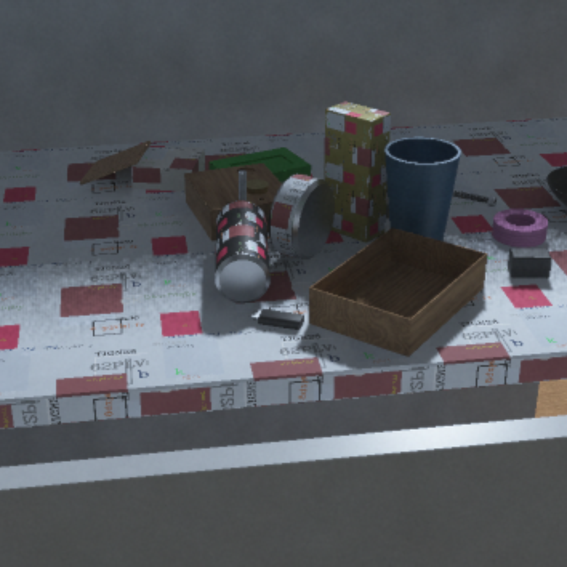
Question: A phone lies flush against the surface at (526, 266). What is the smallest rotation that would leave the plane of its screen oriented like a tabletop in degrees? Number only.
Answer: 88

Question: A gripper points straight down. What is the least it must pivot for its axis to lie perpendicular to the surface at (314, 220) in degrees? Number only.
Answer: 90

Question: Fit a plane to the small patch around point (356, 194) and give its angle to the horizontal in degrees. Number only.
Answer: 90

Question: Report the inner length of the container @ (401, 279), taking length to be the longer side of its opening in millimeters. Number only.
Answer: 153

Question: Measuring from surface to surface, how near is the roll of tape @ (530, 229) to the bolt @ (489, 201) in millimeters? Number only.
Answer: 45

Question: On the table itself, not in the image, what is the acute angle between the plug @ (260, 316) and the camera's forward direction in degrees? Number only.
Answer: 73

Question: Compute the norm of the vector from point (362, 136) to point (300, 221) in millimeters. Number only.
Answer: 114

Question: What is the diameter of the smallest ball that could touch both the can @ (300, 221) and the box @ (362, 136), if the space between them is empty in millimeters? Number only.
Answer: 20

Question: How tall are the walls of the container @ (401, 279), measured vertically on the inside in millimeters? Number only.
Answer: 37

